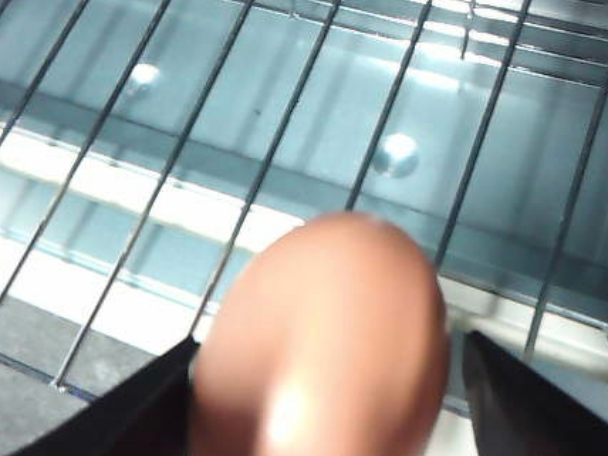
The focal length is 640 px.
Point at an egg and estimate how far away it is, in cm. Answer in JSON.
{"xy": [321, 367], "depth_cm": 9.4}
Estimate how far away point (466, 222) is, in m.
0.206
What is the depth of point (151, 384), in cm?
10.0
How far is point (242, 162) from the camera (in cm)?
21.7
